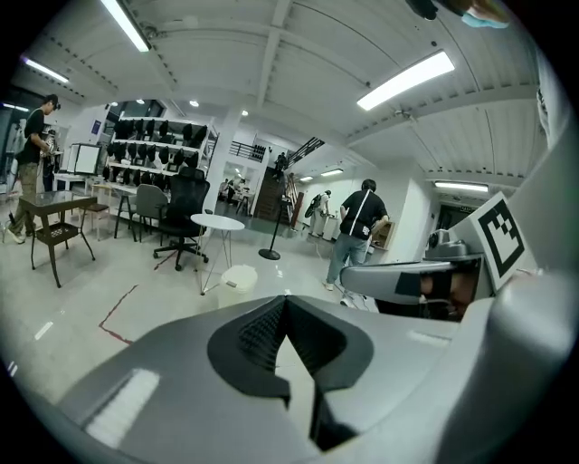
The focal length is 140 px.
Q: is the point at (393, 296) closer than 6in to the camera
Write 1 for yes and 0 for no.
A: 1
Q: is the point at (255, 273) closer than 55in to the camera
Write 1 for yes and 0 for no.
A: 1
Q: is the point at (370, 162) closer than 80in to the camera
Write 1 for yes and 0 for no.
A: 0
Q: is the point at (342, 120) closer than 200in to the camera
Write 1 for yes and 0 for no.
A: 1
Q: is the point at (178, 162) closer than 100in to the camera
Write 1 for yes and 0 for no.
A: 1
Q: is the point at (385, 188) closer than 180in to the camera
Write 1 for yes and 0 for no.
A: 1
